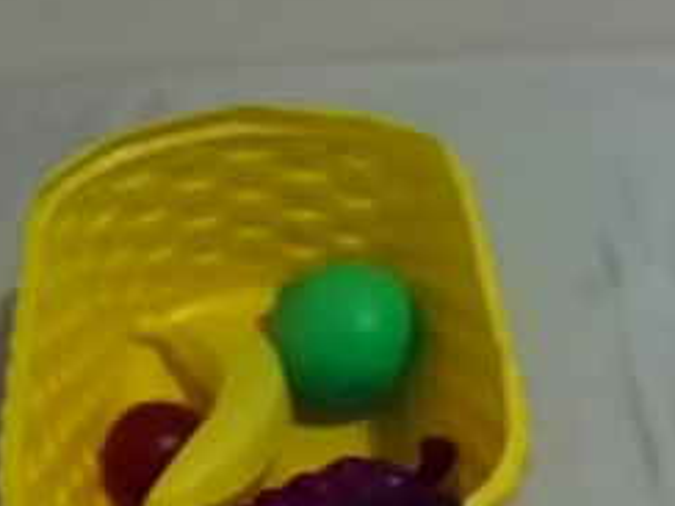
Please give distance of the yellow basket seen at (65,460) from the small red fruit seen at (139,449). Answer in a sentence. Measured point to point, the yellow basket and the small red fruit seen at (139,449) are 0.035 metres apart.
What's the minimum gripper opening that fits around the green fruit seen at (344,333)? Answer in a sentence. The physical width of the green fruit seen at (344,333) comes out to 0.063 metres.
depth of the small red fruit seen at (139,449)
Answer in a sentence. The z-distance from the camera to the small red fruit seen at (139,449) is 0.426 metres.
